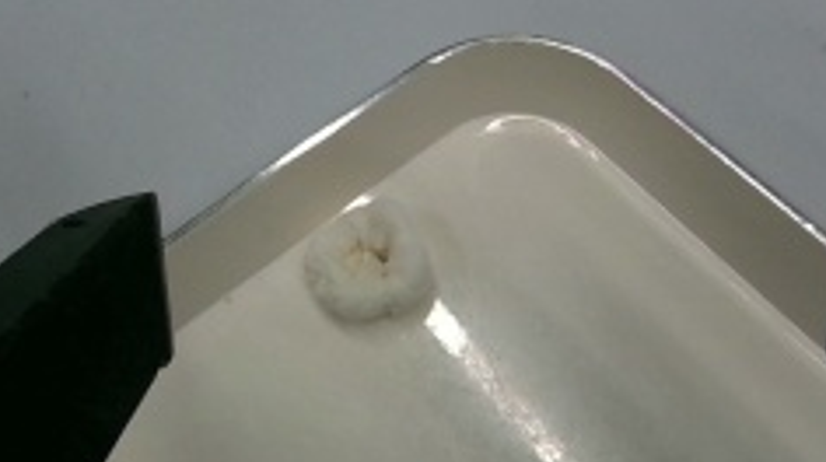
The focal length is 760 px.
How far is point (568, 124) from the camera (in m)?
0.164
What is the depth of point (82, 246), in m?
0.077
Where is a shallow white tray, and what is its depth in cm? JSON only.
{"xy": [596, 428], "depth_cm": 13.4}
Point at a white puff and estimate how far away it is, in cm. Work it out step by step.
Location: (365, 264)
Endpoints: (305, 278), (424, 249)
Span in the image = √((424 - 305)² + (278 - 249)²) = 122 px
True span ≈ 2.4 cm
Depth = focal length · true span / span in the image = 760 · 2.4 / 122 = 15.0 cm
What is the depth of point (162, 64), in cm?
18.7
